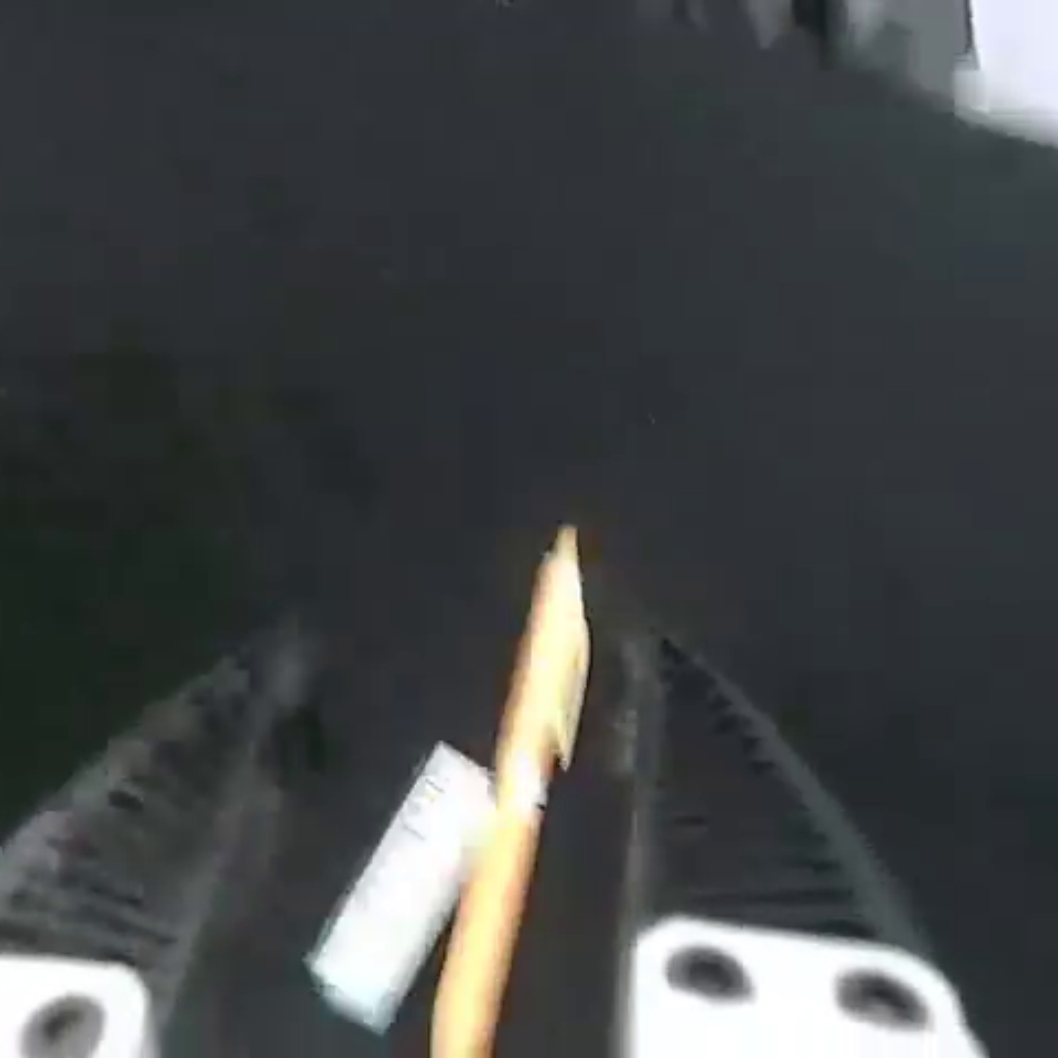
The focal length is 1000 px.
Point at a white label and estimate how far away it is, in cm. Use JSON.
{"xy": [404, 880], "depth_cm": 24.7}
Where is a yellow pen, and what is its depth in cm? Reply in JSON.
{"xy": [541, 675], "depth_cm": 27.0}
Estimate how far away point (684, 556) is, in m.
0.295
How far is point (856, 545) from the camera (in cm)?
30.5
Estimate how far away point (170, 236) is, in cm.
30.7
